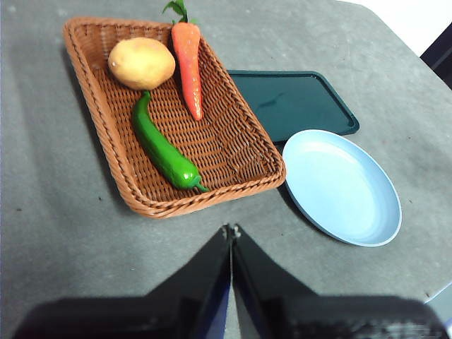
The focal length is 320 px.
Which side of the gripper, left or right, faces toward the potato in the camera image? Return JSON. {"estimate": "left"}
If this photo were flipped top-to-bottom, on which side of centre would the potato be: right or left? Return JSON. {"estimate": "left"}
